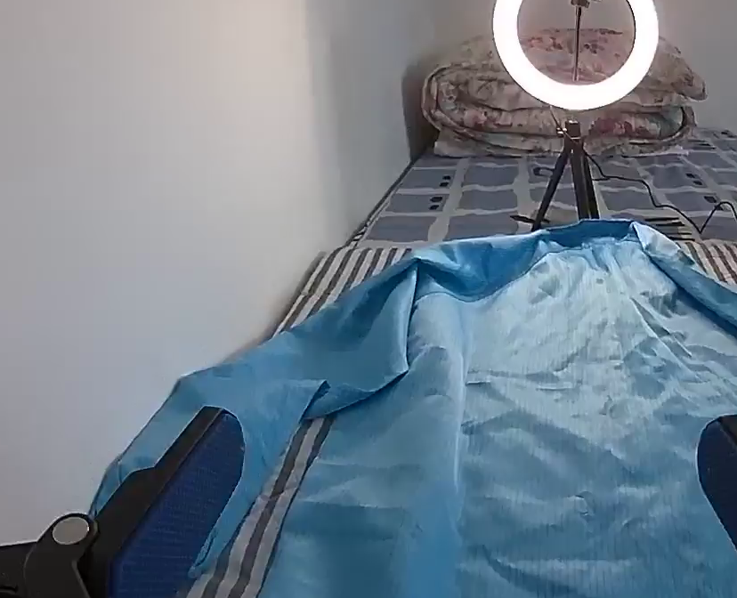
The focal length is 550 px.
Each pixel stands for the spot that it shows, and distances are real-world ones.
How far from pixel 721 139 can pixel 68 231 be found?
76.24 inches

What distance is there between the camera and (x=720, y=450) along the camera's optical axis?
0.296 feet

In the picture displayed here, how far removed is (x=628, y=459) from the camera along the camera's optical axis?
0.43 m

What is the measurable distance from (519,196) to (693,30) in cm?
110.5

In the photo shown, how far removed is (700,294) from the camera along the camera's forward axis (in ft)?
2.07

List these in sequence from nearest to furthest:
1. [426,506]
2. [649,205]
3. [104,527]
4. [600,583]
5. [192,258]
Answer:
1. [104,527]
2. [600,583]
3. [426,506]
4. [192,258]
5. [649,205]

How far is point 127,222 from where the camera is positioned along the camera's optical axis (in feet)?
1.54

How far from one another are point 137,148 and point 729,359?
0.66 meters

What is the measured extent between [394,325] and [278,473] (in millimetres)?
218

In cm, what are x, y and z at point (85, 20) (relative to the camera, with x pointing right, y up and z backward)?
(-24.5, 22.0, -37.2)

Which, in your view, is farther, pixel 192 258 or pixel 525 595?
pixel 192 258

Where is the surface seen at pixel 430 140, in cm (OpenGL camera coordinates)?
(18.7, 49.9, -168.5)

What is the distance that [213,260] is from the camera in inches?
24.09

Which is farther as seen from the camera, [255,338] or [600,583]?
[255,338]

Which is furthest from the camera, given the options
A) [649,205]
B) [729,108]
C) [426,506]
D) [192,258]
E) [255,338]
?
[729,108]

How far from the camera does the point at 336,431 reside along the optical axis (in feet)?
1.75

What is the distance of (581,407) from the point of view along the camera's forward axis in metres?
0.51

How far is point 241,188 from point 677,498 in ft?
1.90

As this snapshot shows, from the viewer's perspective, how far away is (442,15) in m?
1.75

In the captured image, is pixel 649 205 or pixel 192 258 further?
pixel 649 205

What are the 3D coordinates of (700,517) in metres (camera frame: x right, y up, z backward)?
(0.256, -0.182, -0.360)

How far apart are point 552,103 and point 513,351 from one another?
1.574 feet

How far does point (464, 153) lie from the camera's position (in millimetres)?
1535
